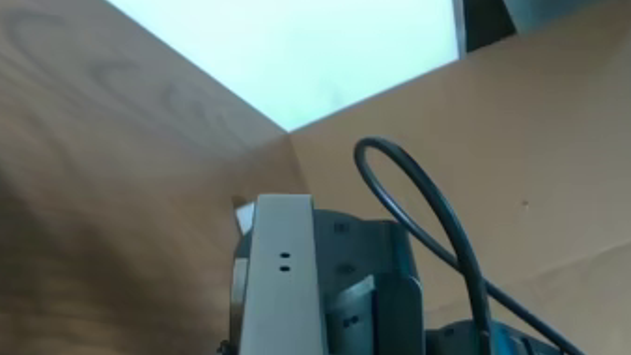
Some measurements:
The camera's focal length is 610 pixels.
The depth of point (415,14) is 36 inches.
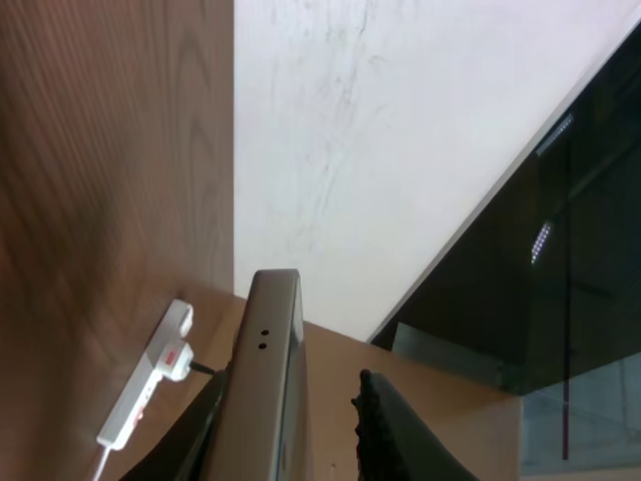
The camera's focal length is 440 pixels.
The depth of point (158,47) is 14 inches.
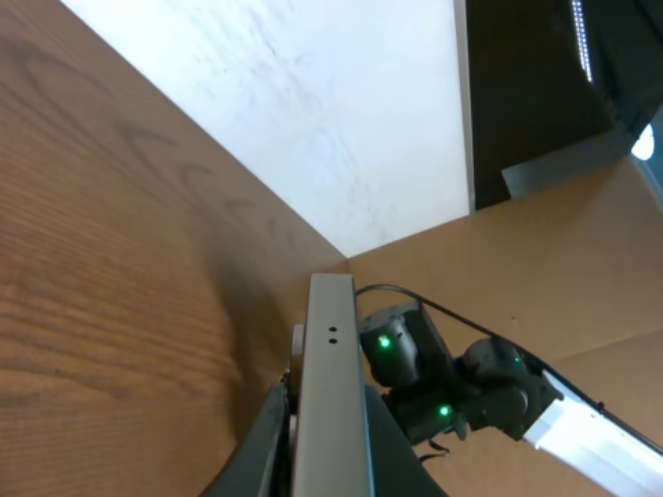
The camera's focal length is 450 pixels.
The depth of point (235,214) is 25 inches.
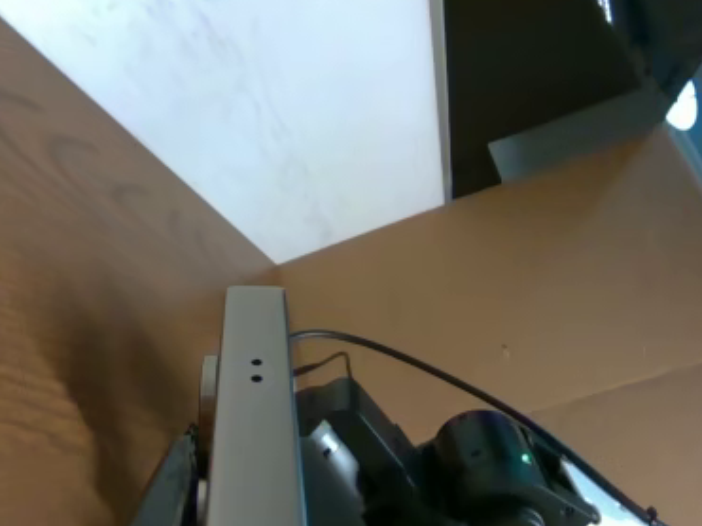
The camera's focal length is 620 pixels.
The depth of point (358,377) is 46 inches.
